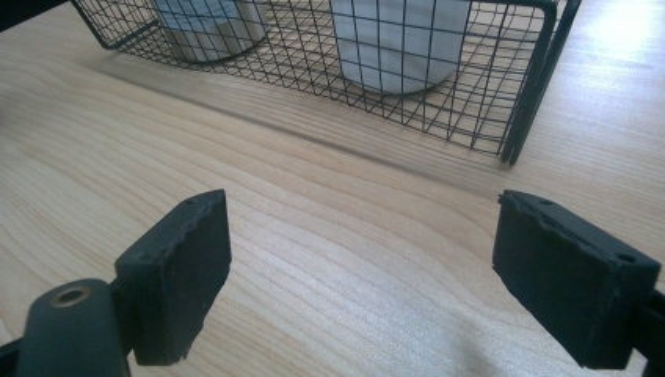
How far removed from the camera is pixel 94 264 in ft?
0.558

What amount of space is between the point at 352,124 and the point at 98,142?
0.181 m

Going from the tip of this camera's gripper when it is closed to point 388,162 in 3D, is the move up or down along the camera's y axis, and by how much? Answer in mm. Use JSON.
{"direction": "up", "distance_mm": 20}

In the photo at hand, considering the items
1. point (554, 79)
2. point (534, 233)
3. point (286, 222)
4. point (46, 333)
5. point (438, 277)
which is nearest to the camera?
point (46, 333)

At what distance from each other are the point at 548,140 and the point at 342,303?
13.6cm

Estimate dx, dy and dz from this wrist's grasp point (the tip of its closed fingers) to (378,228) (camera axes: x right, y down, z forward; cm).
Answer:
(1.3, 1.2, 4.7)

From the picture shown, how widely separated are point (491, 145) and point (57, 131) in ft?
1.004

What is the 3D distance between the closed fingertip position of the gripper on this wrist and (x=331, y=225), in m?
0.053

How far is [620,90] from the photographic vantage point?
193mm

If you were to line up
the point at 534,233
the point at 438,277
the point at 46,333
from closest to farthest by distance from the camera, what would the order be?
the point at 46,333
the point at 534,233
the point at 438,277

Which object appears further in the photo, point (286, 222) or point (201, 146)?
point (201, 146)

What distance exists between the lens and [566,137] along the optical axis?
17.7cm

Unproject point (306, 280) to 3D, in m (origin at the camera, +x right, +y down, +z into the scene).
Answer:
(-0.011, 0.040, 0.147)

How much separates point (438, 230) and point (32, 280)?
7.90 inches

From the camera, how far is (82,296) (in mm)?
58

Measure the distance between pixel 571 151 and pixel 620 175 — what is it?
22mm

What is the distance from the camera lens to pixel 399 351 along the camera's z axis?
0.124 meters

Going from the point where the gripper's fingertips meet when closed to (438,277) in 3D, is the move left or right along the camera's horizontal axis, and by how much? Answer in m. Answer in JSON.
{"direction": "right", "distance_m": 0.035}

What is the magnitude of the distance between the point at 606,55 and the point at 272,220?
0.232 metres

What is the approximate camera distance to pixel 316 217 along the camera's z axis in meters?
0.168

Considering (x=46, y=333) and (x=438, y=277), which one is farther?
(x=438, y=277)

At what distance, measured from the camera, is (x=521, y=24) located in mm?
255

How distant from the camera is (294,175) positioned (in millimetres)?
189

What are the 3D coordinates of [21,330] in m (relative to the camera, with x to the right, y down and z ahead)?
(-0.136, 0.063, 0.149)

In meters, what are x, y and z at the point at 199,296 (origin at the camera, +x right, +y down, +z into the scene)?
(-0.030, 0.025, 0.077)

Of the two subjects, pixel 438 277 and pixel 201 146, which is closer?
pixel 438 277

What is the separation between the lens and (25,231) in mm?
193
